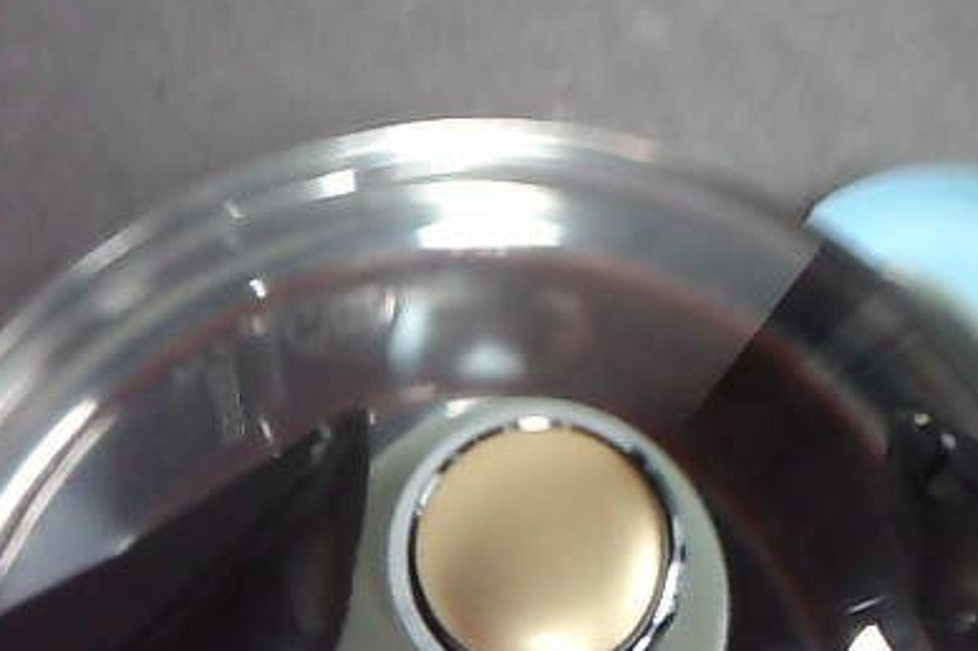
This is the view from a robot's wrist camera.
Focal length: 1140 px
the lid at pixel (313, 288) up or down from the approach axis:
down
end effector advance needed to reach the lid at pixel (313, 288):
147 millimeters
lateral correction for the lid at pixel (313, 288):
left
